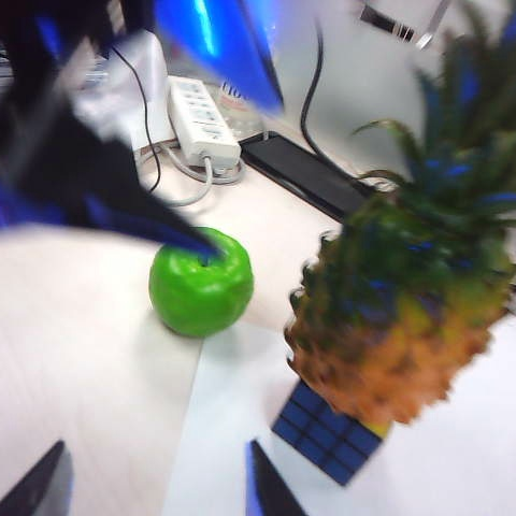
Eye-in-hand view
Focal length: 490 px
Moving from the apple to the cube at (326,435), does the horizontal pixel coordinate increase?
yes
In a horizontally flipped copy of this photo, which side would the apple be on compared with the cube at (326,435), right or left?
right
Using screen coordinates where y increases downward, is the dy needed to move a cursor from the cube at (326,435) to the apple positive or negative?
negative
